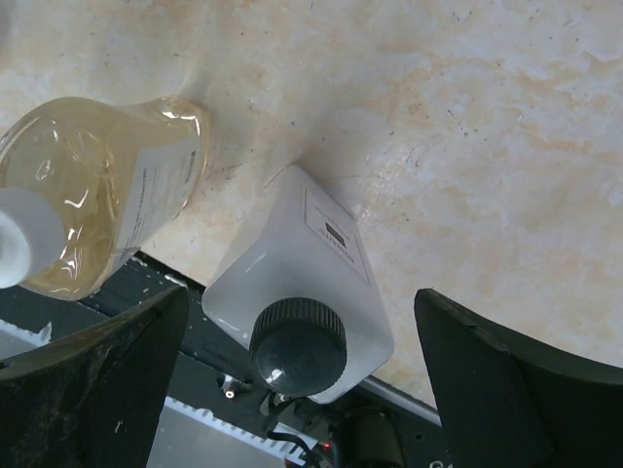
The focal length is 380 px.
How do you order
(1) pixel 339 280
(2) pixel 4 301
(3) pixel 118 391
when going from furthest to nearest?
(2) pixel 4 301
(1) pixel 339 280
(3) pixel 118 391

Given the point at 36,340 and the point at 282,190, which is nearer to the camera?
the point at 282,190

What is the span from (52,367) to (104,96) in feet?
0.851

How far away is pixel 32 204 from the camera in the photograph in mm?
128

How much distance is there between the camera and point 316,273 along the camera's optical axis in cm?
14.5

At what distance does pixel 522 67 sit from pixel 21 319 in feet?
1.477

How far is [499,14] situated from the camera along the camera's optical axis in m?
0.252

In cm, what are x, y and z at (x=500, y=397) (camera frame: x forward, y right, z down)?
(8.2, 4.1, 3.5)

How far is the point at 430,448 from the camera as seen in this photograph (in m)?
0.381

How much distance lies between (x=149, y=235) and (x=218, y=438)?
10.27 inches

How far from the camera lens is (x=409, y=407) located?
0.366 metres

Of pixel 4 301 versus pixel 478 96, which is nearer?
pixel 478 96

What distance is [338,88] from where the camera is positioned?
27.0cm

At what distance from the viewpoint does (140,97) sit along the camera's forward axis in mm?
274

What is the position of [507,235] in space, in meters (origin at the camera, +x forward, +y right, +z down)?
(0.306, 0.158, -0.002)

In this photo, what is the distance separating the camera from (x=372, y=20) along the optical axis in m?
0.254

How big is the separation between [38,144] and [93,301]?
0.226 m

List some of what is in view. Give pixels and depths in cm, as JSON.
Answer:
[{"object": "square whitish bottle", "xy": [292, 263], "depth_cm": 14.3}]
